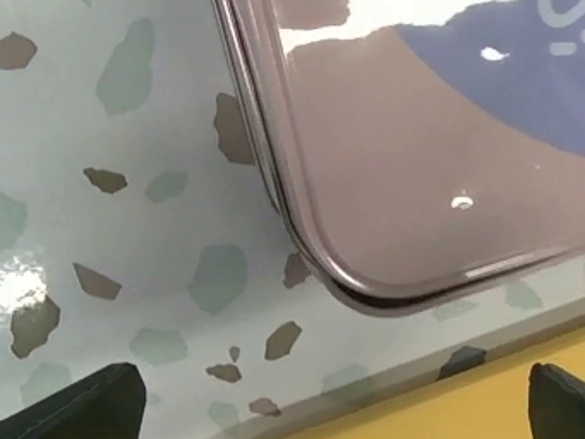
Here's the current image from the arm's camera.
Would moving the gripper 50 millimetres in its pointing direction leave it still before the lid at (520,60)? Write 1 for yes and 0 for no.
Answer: 0
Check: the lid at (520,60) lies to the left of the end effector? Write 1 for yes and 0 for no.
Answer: 0
